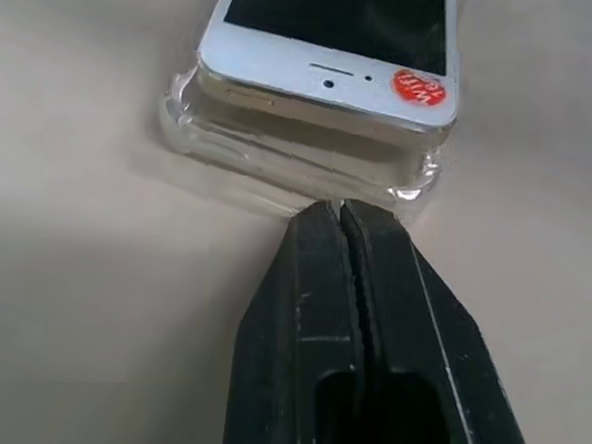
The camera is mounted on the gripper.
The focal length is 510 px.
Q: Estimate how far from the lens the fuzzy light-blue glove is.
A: can't see any fuzzy light-blue glove
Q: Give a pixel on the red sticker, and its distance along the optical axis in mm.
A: (419, 88), 106 millimeters
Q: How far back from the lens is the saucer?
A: can't see any saucer
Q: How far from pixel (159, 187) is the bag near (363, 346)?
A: not in this picture
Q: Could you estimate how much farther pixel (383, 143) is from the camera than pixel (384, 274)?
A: 40 millimeters
